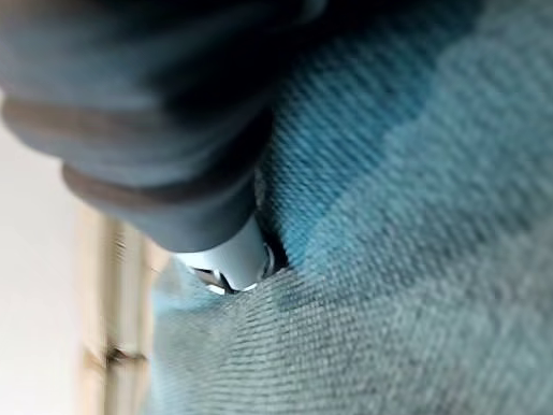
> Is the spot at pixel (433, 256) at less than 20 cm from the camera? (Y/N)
Y
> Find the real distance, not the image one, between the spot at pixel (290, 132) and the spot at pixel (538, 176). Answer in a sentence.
In the real scene, the spot at pixel (290, 132) and the spot at pixel (538, 176) are separated by 5.0 cm, point to point.
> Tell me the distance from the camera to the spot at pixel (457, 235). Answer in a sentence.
The picture puts the spot at pixel (457, 235) at a depth of 7.3 cm.
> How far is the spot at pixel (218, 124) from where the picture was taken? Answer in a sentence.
The z-distance from the camera to the spot at pixel (218, 124) is 6.3 cm.
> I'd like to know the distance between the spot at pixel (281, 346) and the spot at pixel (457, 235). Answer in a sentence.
The straight-line distance between the spot at pixel (281, 346) and the spot at pixel (457, 235) is 5.5 cm.
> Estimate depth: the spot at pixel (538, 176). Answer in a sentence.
The depth of the spot at pixel (538, 176) is 6.1 cm.
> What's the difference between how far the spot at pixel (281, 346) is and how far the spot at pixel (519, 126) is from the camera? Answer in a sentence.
From the viewpoint, the spot at pixel (281, 346) is farther than the spot at pixel (519, 126) by approximately 3.4 cm.
